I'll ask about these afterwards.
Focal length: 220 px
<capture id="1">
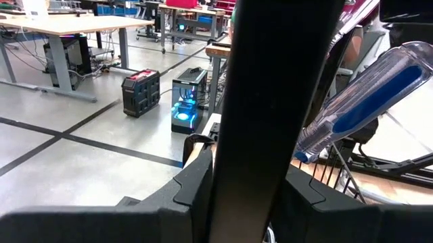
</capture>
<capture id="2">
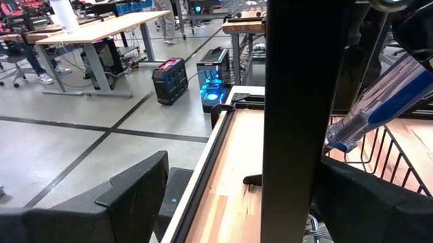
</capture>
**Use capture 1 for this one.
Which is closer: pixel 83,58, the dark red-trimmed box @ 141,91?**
The dark red-trimmed box @ 141,91

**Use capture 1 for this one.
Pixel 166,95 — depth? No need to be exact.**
Around 9 feet

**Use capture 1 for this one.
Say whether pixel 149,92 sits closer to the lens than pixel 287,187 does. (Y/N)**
N

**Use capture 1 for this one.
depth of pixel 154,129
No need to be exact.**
Around 7 feet

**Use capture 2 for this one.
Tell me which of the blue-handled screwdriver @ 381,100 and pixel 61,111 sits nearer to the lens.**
The blue-handled screwdriver @ 381,100

